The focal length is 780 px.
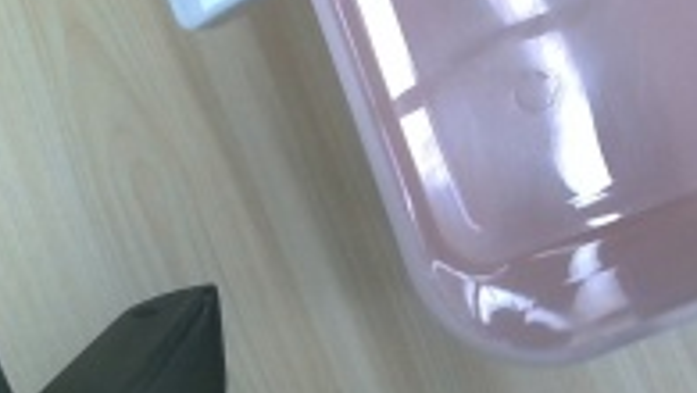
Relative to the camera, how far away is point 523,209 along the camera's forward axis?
261 mm

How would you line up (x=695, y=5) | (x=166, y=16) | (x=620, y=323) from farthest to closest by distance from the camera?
1. (x=166, y=16)
2. (x=695, y=5)
3. (x=620, y=323)

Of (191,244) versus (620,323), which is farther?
(191,244)

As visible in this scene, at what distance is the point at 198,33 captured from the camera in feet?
0.897

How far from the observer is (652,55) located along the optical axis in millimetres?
256

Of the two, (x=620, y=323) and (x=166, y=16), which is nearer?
(x=620, y=323)

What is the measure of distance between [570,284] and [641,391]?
4.6 cm

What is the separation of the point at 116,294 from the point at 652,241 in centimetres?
18.4

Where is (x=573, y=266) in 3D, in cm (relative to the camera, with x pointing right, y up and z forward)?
(7.7, -2.4, 25.8)

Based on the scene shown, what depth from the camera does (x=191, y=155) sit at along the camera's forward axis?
27.4cm

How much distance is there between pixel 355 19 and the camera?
0.876 feet

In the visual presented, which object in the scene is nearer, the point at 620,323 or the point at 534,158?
the point at 620,323

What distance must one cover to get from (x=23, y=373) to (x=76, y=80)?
0.340 feet

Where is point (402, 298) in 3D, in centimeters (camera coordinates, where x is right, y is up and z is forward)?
(1.9, -3.5, 26.6)

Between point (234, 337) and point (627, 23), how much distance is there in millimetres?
171

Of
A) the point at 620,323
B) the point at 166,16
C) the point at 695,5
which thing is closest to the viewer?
the point at 620,323

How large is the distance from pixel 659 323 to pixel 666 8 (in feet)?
0.507

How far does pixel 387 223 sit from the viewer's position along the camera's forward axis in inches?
10.44

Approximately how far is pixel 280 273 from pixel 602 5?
5.54 inches

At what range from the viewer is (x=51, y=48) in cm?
27.9

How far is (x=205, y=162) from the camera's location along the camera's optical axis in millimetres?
274

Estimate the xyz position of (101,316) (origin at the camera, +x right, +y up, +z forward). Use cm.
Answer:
(-8.5, -4.2, 27.8)

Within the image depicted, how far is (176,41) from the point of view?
0.274m
